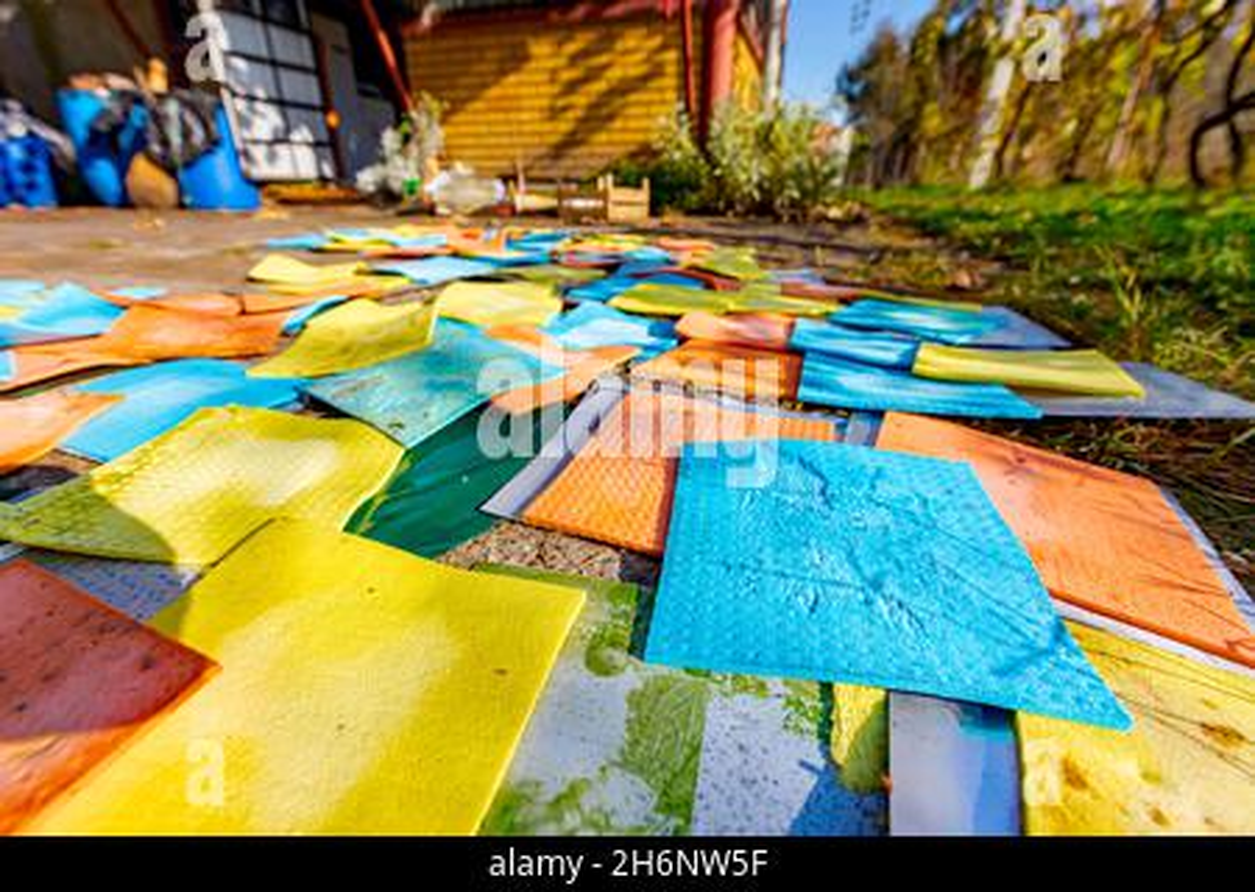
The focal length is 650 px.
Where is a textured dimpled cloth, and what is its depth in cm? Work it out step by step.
Position in the image: (338, 695)
Edge pixels: (32, 829), (578, 611)
Size in the image = √((578 - 32)² + (829 - 611)²) = 588 px
Real size ≈ 20.0 cm
Depth = focal length × real size / size in the image = 650 × 20.0 / 588 = 22.1 cm
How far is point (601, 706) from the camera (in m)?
0.224
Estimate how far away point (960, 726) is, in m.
0.221
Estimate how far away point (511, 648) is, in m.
0.231
